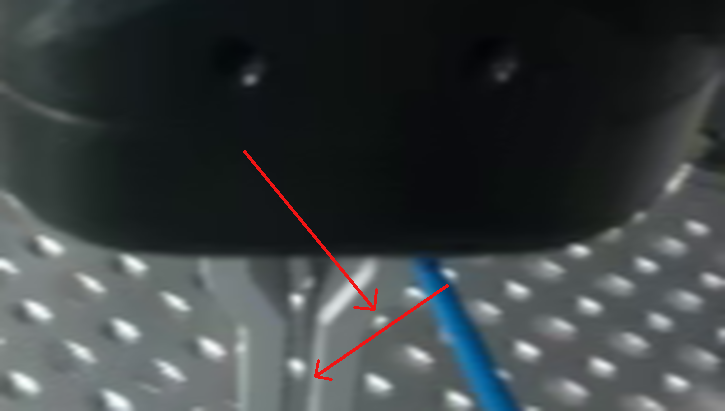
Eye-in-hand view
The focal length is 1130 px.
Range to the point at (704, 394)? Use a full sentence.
As far as I can tell, the point at (704, 394) is 29.9cm from the camera.

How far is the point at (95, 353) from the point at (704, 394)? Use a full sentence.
A string stretched from the point at (95, 353) to the point at (704, 394) would measure 15.6cm.

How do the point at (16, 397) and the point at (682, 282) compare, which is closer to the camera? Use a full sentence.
Looking at the point at (16, 397) and the point at (682, 282), the camera sits closer to the point at (16, 397).

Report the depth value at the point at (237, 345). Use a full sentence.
From where the picture was taken, the point at (237, 345) is about 25.5cm away.

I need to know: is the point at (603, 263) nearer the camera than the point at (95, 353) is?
No

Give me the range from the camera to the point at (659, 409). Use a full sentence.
The range from the camera to the point at (659, 409) is 29.0cm.

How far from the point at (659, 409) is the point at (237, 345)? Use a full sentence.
distance from the point at (237, 345) to the point at (659, 409) is roughly 10.9cm

